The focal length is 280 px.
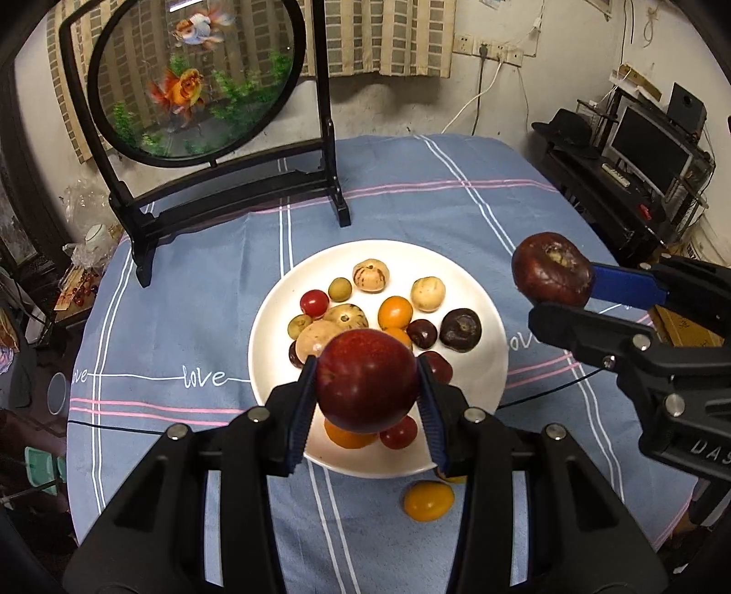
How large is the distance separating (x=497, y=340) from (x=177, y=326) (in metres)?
0.38

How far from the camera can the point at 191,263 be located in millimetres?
359

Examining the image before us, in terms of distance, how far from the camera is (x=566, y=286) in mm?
89

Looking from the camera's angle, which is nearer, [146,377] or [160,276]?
[146,377]

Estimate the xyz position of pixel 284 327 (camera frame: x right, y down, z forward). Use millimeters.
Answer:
(-85, 40, 287)

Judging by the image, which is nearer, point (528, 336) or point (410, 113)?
point (528, 336)

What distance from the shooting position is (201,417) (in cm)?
23.5

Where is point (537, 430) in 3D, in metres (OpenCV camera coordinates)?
(0.177, 0.145, 0.222)

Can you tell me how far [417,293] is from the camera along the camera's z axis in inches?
11.41

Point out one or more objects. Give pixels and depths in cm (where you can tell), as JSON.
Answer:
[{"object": "white plate", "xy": [491, 361], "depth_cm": 25.3}, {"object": "thin black cable", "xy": [553, 390]}, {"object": "red apple", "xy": [367, 382], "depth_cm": 9.1}, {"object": "black stand", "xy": [329, 156], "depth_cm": 37.6}, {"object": "monitor", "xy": [649, 142]}, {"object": "blue striped tablecloth", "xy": [183, 320], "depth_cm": 30.3}]

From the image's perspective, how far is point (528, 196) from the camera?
42.7 cm

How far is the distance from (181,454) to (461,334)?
25.7 centimetres

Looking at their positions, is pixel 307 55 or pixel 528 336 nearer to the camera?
pixel 528 336

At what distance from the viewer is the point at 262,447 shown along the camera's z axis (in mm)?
65

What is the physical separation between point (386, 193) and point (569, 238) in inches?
12.57

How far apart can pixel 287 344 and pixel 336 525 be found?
7.45 inches

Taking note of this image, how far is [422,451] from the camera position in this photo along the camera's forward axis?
210 mm

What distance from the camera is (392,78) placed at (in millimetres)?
803
